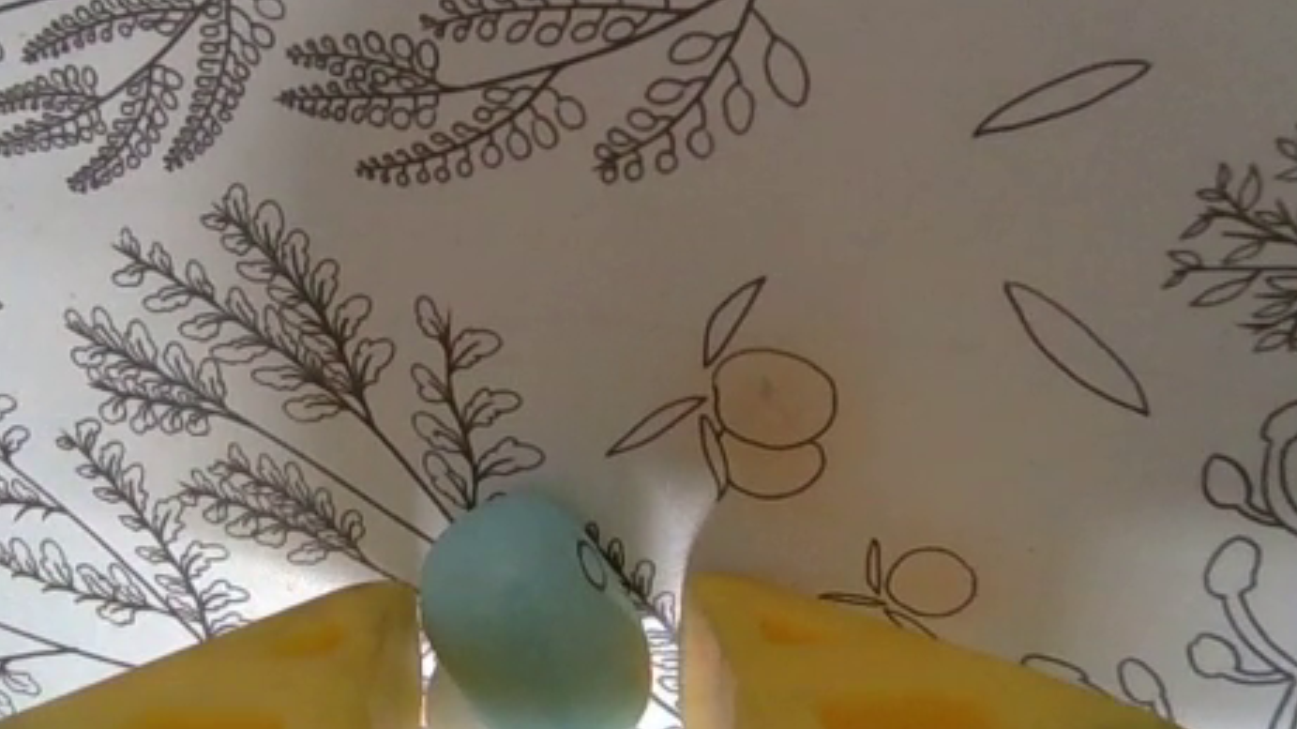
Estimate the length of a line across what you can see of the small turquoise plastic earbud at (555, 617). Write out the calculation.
Physical span ≈ 1.6 cm
Edge pixels: (459, 685), (614, 577)
Apparent span = √((614 − 459)² + (685 − 577)²) = 189 px
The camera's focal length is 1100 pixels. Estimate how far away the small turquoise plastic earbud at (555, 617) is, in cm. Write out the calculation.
Depth = focal length × physical span / apparent span = 1100 × 1.6 / 189 = 9.3 cm
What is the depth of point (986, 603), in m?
0.086
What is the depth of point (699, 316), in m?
0.083
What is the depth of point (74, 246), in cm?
9.3
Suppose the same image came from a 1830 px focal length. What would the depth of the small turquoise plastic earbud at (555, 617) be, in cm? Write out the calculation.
Depth = focal length × physical span / apparent span = 1830 × 1.6 / 189 = 15.5 cm
